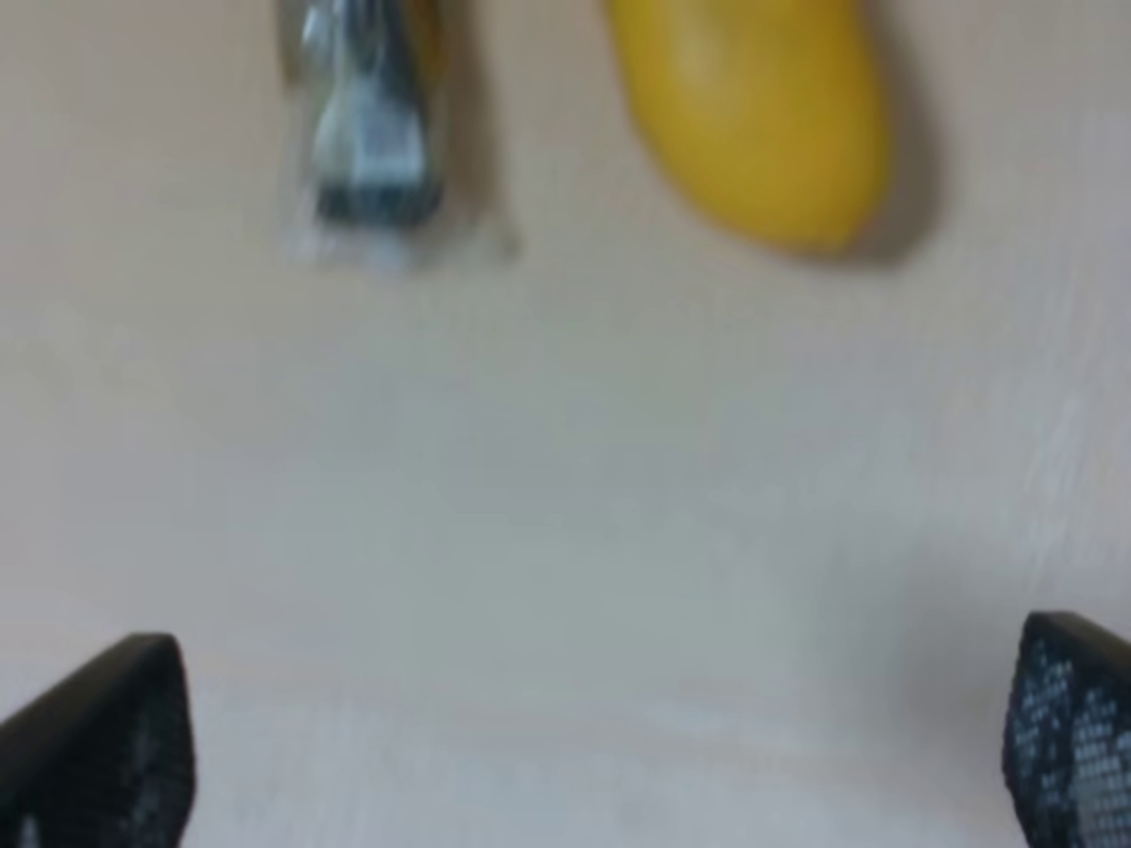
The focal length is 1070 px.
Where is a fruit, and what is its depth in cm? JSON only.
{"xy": [755, 96], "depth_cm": 24.9}
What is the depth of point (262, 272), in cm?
30.8
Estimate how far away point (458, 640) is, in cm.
31.5
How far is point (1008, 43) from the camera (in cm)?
30.3
